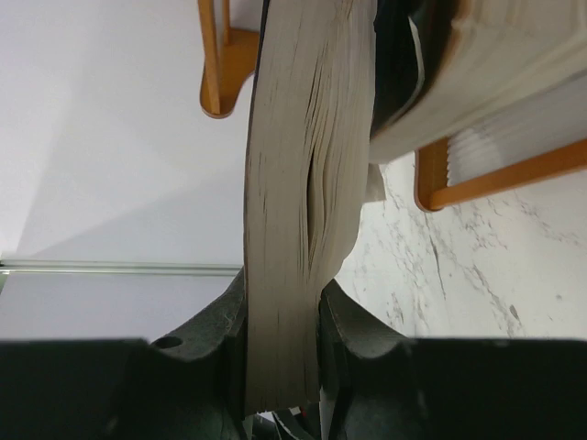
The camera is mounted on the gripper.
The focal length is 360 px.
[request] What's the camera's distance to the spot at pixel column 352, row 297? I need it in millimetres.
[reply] Roughly 842 millimetres.
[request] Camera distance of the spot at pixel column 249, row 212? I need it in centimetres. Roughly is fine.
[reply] 10 centimetres.
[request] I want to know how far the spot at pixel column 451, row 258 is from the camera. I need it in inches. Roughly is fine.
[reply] I'd say 18 inches.
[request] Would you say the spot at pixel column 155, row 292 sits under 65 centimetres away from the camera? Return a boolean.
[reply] false
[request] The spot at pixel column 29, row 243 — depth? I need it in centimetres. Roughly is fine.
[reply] The camera is 91 centimetres from the spot at pixel column 29, row 243.
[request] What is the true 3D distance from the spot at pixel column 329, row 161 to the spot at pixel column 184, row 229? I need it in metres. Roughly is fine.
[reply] My estimate is 0.81 metres.
